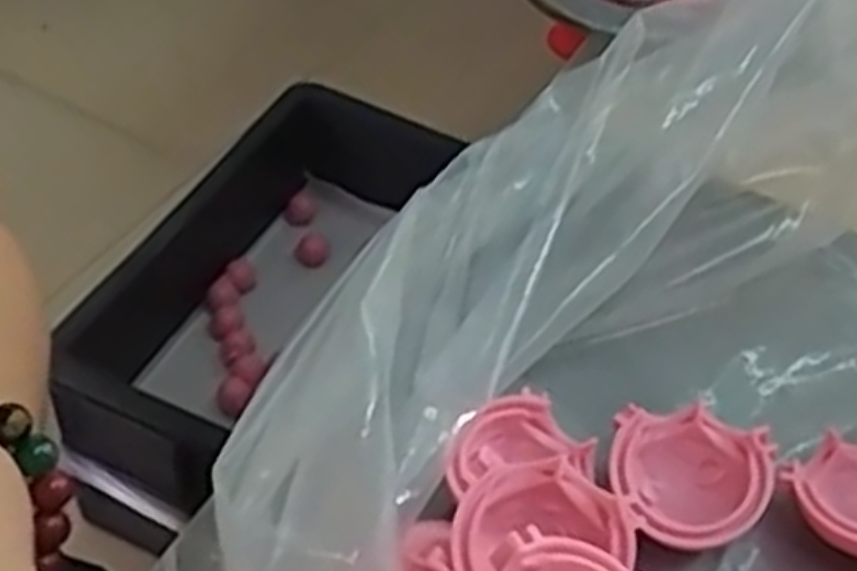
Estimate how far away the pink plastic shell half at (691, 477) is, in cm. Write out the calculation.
Edge pixels: (608, 474), (775, 474)
Physical span: about 3.2 cm
Span in the image = 775 - 608 = 167 px
Focal length: about 1170 px
Depth = focal length * physical span / span in the image = 1170 * 3.2 / 167 = 22.4 cm
